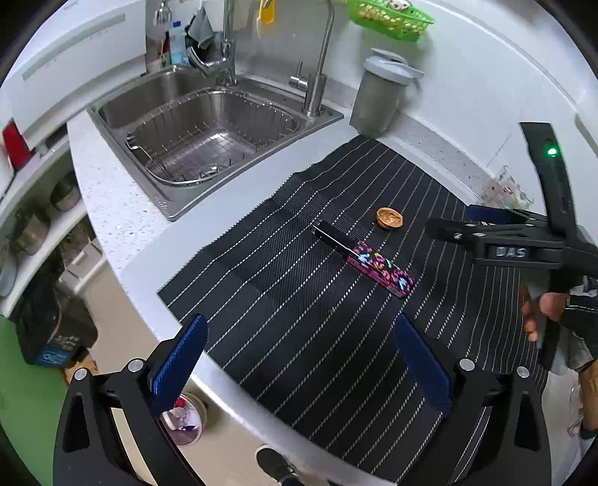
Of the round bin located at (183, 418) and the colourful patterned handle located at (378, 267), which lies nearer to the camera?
The colourful patterned handle.
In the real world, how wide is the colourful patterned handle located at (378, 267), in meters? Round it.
About 0.03 meters.
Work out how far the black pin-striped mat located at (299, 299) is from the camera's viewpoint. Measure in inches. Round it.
About 9 inches.
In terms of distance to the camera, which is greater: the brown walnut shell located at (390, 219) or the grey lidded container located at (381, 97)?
The grey lidded container.
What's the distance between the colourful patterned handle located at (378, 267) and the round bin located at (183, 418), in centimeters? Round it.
About 91 centimeters.
